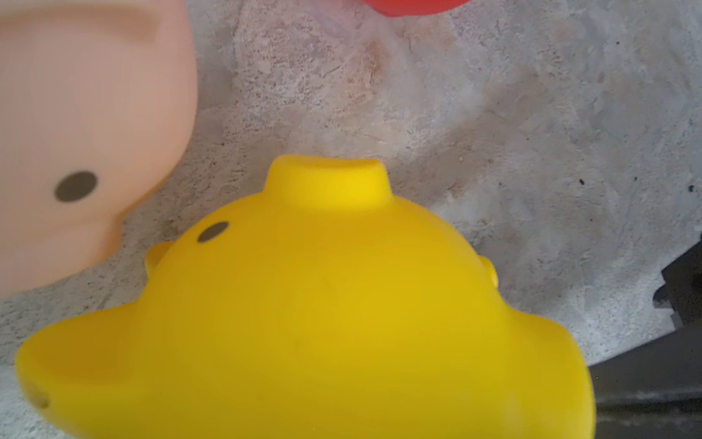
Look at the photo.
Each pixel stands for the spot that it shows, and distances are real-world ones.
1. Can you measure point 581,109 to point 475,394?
Straight line: 17.4 centimeters.
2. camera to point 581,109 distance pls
About 20.9 centimeters.
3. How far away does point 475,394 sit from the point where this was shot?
I'd estimate 7.8 centimeters.
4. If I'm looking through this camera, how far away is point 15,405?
It's 13.2 centimeters away.
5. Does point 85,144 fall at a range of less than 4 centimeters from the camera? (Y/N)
N.
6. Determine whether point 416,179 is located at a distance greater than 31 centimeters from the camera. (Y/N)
N.
